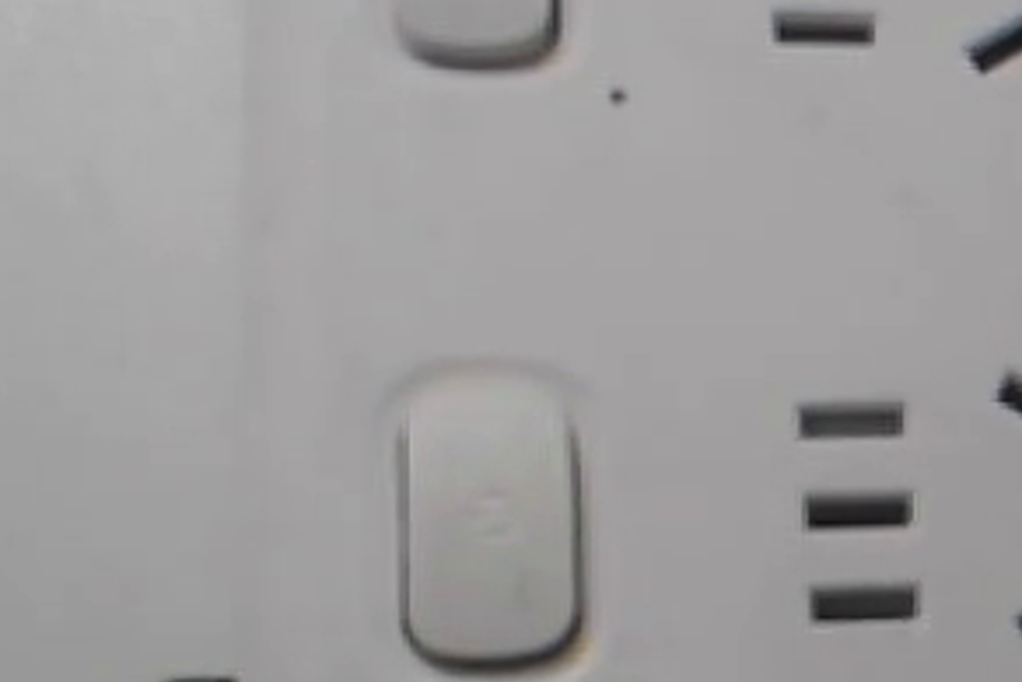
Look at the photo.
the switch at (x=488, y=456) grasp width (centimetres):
1.1
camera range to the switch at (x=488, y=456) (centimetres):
11.4
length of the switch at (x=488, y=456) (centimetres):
1.9
